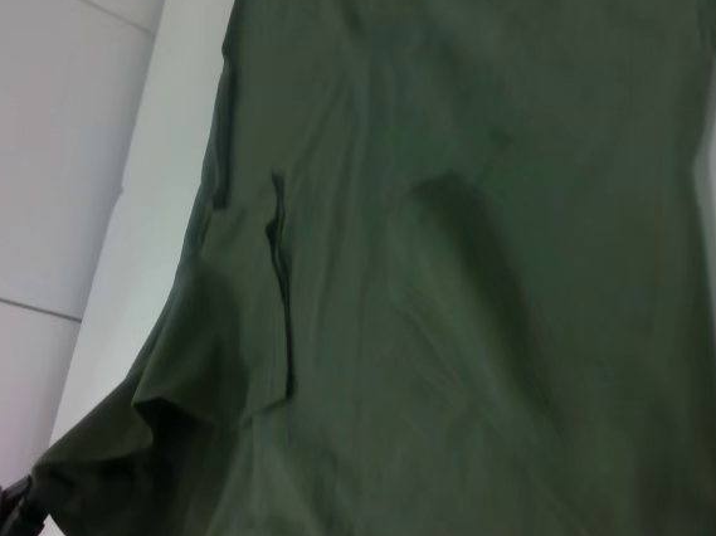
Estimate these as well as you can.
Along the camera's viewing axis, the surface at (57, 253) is 92.8 cm out.
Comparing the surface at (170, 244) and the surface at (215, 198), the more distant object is the surface at (170, 244).
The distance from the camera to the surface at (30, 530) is 48.3 cm.
